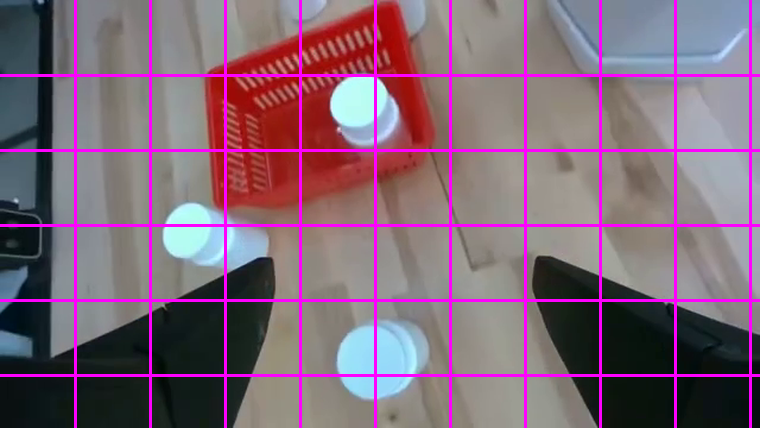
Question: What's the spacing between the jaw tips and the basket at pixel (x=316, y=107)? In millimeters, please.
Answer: approximately 245 mm

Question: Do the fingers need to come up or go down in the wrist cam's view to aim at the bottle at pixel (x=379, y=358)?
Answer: down

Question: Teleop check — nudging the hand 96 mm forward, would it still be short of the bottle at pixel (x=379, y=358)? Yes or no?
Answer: no

